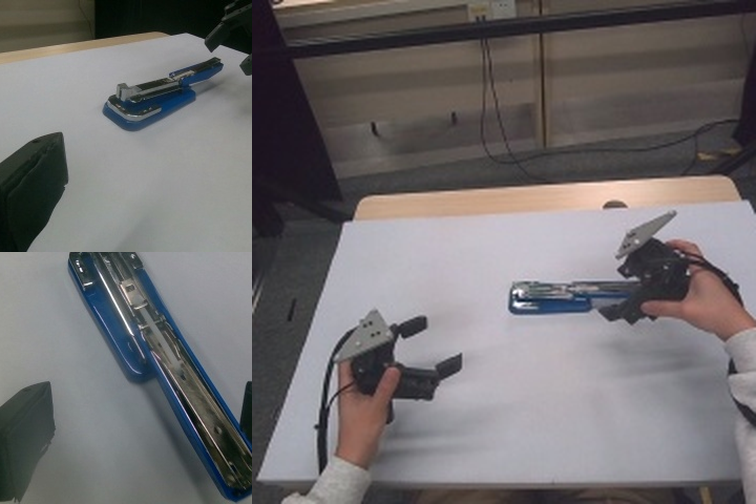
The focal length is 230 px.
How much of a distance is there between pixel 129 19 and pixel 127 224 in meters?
1.34

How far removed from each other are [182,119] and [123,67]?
159 millimetres

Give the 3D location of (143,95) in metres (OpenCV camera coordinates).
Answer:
(0.021, -0.036, 0.264)

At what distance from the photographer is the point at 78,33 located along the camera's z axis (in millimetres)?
1752

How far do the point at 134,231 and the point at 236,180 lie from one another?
0.11 meters

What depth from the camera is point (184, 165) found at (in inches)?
8.50

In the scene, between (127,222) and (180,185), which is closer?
(127,222)

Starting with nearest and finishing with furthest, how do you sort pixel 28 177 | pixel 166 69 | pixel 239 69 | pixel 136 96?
pixel 28 177
pixel 136 96
pixel 166 69
pixel 239 69

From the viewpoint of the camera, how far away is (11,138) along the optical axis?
0.748 ft

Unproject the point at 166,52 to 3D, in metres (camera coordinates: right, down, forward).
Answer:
(0.087, -0.158, 0.479)

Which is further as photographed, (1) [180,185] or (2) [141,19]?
(2) [141,19]

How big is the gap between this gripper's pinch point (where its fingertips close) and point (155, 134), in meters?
0.14

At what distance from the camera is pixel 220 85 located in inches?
14.61

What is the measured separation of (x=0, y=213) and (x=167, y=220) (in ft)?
0.44

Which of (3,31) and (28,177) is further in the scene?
(3,31)

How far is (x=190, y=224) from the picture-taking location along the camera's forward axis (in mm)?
166

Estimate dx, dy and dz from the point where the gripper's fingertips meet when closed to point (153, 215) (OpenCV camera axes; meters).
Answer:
(0.000, 0.060, 0.059)

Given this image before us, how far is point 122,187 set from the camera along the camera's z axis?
19.0 cm

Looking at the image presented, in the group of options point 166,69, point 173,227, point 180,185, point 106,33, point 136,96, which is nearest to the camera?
point 173,227

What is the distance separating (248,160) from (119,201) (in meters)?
0.14

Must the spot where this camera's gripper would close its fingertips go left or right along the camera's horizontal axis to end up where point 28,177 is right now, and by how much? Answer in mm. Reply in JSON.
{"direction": "left", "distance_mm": 50}

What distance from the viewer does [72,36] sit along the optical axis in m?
1.74

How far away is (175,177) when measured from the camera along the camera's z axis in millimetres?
203

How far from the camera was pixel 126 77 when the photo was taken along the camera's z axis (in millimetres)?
360

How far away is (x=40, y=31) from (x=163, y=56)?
137.8 centimetres

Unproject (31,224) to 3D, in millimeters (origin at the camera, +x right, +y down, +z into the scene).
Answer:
(-28, 30, 72)

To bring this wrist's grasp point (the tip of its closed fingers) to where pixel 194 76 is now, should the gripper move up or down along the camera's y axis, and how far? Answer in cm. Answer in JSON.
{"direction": "up", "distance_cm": 7.9}
